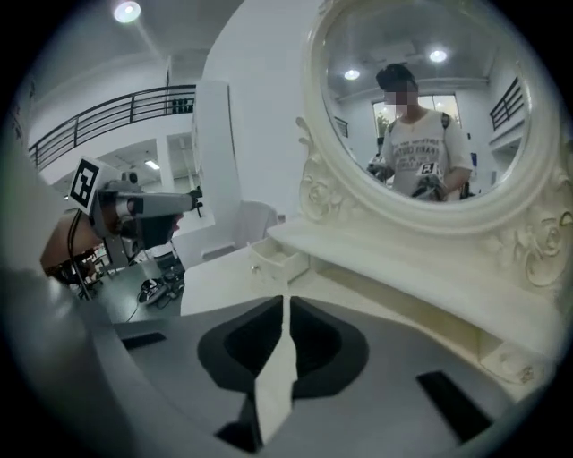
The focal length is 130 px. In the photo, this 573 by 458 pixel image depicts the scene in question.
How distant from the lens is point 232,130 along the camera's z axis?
83.5cm

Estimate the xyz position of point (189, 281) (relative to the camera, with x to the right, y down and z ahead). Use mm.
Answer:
(-300, 157, 344)

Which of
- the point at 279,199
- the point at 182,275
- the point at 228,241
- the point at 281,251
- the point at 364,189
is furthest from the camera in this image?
the point at 182,275

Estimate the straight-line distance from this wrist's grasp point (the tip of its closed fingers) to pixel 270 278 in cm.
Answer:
19.5

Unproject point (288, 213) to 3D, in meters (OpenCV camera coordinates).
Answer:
(0.004, -0.071, 0.579)

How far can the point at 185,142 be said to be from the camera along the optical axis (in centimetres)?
237.5

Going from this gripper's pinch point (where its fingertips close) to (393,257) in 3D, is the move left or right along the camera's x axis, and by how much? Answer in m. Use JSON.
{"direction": "right", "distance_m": 0.203}

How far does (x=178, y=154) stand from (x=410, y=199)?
448.8 centimetres

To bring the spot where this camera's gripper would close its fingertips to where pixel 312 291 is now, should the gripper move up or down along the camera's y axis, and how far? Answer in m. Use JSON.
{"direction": "down", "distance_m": 0.082}

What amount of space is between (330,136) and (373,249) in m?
0.27

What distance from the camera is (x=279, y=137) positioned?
0.48 m

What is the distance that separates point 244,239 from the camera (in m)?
0.91

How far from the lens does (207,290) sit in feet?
1.01

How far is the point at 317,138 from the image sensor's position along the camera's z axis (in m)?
0.30

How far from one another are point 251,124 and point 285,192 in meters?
0.47

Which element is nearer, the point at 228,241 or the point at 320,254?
the point at 320,254

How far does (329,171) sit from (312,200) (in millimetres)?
101

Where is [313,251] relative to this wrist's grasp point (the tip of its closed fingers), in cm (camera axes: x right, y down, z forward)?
(6.0, -0.8, 16.3)

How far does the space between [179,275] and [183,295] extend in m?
1.68

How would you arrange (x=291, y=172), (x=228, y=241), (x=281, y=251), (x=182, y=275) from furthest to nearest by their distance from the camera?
(x=182, y=275) → (x=228, y=241) → (x=291, y=172) → (x=281, y=251)

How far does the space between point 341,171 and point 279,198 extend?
360 millimetres

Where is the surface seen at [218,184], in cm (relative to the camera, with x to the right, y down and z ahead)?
(-50.8, -32.9, 89.3)

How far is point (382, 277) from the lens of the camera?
17.2 centimetres

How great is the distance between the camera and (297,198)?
503 millimetres

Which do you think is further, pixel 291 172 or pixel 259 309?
pixel 291 172

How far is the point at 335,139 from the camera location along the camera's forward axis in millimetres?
274

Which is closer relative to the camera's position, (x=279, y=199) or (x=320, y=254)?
(x=320, y=254)
